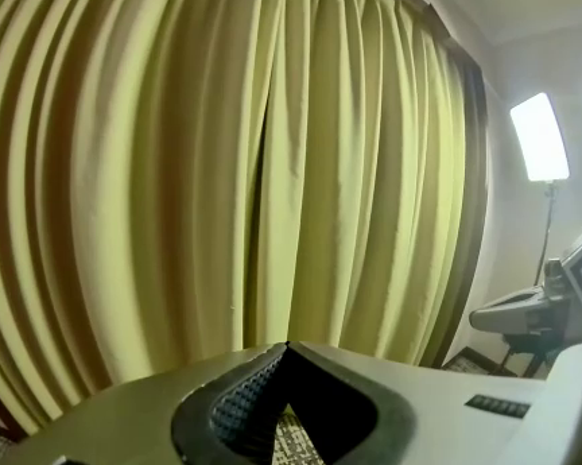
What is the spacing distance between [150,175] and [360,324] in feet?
3.375

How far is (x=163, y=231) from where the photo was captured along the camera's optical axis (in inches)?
20.92

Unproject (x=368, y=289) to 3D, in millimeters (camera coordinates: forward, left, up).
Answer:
(871, -354, -256)

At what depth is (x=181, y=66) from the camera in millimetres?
459

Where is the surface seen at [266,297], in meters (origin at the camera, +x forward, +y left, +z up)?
(0.609, 0.078, -0.202)

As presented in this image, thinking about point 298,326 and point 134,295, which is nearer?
point 134,295

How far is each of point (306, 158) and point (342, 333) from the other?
2.677 ft

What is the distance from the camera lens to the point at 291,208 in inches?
24.12

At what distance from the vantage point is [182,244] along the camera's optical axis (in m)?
0.538

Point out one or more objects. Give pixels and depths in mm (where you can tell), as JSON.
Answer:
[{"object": "lit floor lamp", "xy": [542, 138]}, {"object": "curtains", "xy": [197, 170], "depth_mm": 497}]

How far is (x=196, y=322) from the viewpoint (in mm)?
567

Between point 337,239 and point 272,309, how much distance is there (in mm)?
323

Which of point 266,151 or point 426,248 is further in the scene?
point 426,248

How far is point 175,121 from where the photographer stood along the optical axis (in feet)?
1.592

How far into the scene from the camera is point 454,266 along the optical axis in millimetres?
1050

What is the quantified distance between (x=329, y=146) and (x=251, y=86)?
1.020 ft

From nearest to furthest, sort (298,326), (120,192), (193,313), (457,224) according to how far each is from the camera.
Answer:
1. (120,192)
2. (193,313)
3. (298,326)
4. (457,224)

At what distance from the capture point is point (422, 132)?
2.749ft
